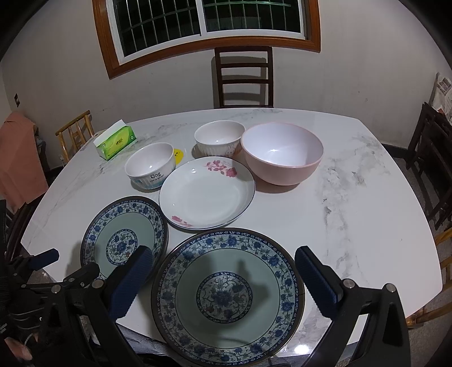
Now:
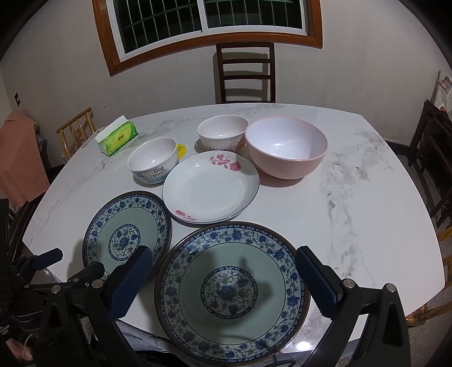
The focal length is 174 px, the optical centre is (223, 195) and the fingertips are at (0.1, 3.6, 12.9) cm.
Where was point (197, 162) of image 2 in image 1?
[194, 168]
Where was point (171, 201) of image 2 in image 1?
[168, 207]
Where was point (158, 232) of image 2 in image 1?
[155, 238]
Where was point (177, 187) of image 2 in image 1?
[174, 193]
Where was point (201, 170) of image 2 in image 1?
[197, 176]
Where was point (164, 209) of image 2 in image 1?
[161, 214]
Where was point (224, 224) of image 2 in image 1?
[219, 231]
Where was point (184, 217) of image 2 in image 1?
[180, 223]
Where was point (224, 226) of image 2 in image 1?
[219, 232]
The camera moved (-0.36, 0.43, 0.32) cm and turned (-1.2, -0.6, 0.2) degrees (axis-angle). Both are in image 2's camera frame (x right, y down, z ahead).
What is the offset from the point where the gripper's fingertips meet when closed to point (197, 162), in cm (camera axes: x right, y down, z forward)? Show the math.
In image 1: (194, 168)
Lens distortion: small
Without the rotation = (194, 168) rotated by (1.2, 0.6, -0.2) degrees = (196, 164)
Parallax in y = 164 - 162 = 2 px, too small to triangulate
Depth ~ 35.1 cm
Right of the camera = (x - centre x) * depth / focal length = (197 - 223) * 35.1 / 174 = -5.2 cm
Down from the camera = (y - centre y) * depth / focal length = (162 - 195) * 35.1 / 174 = -6.7 cm
From the fingertips = (right, down, depth) - fingertips = (-5.2, -6.7, 35.1) - (0.1, 3.6, 12.9) = (-5.3, -10.3, 22.2) cm
Between the fingers? no
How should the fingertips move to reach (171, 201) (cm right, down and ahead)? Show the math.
In image 1: (168, 207)
Lens distortion: small
Without the rotation = (168, 207) rotated by (1.2, 0.6, -0.2) degrees = (170, 203)
Parallax in y = 203 - 201 = 2 px, too small to triangulate
Depth ~ 29.1 cm
Right of the camera = (x - centre x) * depth / focal length = (171 - 223) * 29.1 / 174 = -8.7 cm
Down from the camera = (y - centre y) * depth / focal length = (201 - 195) * 29.1 / 174 = 1.0 cm
From the fingertips = (right, down, depth) - fingertips = (-8.7, 1.0, 29.1) - (0.1, 3.6, 12.9) = (-8.8, -2.6, 16.2) cm
Between the fingers? no
